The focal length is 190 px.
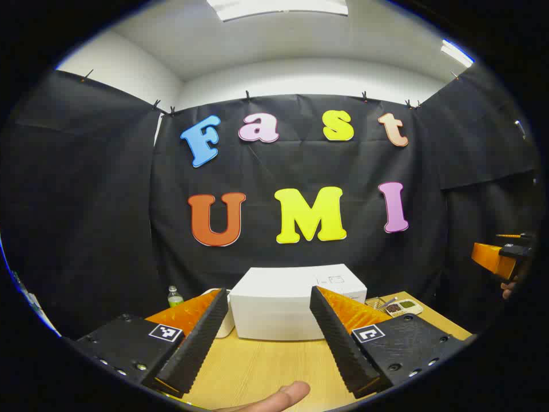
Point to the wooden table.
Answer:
(264, 366)

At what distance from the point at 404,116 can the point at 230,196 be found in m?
1.23

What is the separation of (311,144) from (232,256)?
0.76 metres

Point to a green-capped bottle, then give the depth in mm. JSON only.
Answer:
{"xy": [174, 296], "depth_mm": 500}

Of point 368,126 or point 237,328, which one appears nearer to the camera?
point 237,328

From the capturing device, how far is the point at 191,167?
92.1 centimetres

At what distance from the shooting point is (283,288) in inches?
19.09

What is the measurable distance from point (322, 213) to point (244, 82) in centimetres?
114.6

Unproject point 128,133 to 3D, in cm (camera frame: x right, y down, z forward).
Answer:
(-79.8, -46.0, 68.3)

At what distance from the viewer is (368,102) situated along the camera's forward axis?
895 mm

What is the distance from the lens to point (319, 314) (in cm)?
11.6

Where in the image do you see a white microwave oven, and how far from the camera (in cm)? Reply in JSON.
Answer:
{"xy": [286, 306], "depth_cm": 42.5}

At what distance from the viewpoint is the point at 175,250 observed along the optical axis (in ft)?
2.70

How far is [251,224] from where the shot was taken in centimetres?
87.0

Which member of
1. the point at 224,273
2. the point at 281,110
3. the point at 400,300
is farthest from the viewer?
the point at 281,110

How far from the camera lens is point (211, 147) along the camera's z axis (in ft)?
3.07

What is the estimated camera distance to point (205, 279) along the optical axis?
0.82 meters

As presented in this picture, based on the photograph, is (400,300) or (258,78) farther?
(258,78)

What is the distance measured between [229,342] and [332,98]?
58.05 inches

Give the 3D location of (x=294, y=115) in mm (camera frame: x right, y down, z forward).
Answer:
(115, -594, 940)
